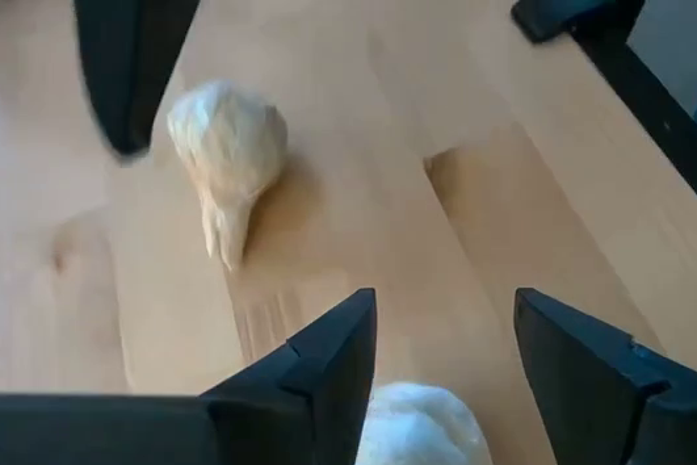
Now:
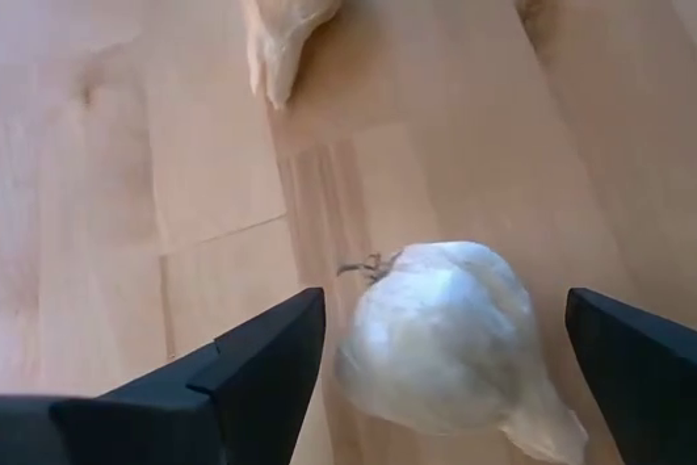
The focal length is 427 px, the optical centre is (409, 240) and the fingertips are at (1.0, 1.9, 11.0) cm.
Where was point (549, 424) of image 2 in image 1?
out of view
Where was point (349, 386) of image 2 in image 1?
out of view
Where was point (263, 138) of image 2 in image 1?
[220, 295]
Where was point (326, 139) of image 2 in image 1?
[275, 290]
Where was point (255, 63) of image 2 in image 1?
[210, 233]
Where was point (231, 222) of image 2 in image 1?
[194, 373]
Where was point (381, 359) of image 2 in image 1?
out of view
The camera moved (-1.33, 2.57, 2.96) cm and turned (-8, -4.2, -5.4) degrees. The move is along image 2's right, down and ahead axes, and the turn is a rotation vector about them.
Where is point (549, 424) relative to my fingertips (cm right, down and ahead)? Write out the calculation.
In image 1: out of view, so can't triangulate
Depth by eye ≈ 10.0 cm
Right of the camera = (x - centre x) × depth / focal length = (549 - 409) × 10.0 / 427 = 3.3 cm
Down from the camera = (y - centre y) × depth / focal length = (424 - 240) × 10.0 / 427 = 4.3 cm
Offset = (right, down, depth) - fingertips = (3.3, 4.3, 10.0) - (1.0, 1.9, 11.0) = (2.3, 2.4, -1.0) cm
Between the fingers? no
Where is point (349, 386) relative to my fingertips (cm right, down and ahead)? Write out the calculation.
In image 1: out of view, so can't triangulate
Depth by eye ≈ 9.7 cm
Right of the camera = (x - centre x) × depth / focal length = (349 - 409) × 9.7 / 427 = -1.4 cm
Down from the camera = (y - centre y) × depth / focal length = (386 - 240) × 9.7 / 427 = 3.3 cm
Offset = (right, down, depth) - fingertips = (-1.4, 3.3, 9.7) - (1.0, 1.9, 11.0) = (-2.4, 1.4, -1.3) cm
Between the fingers? maybe
